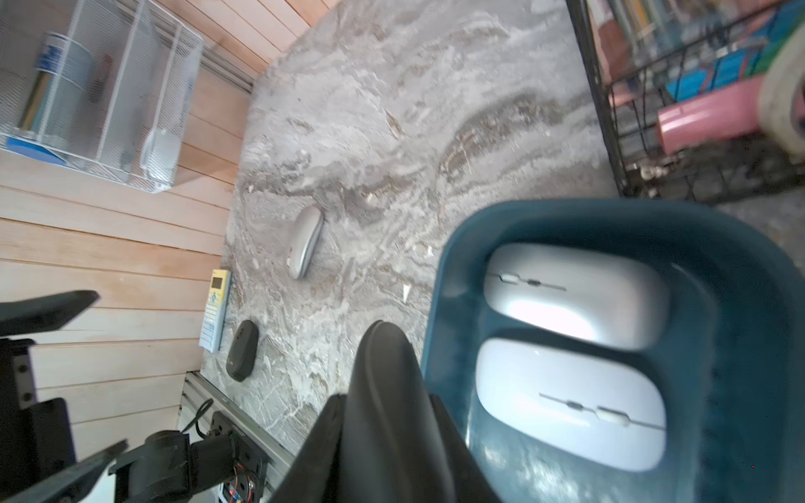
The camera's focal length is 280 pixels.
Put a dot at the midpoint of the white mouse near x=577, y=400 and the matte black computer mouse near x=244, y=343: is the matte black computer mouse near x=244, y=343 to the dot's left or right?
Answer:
left
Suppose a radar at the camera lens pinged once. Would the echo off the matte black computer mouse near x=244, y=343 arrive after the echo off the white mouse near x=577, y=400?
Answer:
yes
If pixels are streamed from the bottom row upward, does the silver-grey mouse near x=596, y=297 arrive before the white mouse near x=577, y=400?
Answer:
no
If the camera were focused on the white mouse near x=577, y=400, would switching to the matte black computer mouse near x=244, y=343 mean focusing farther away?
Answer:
yes
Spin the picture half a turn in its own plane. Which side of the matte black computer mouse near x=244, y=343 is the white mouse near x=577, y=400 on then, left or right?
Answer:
left
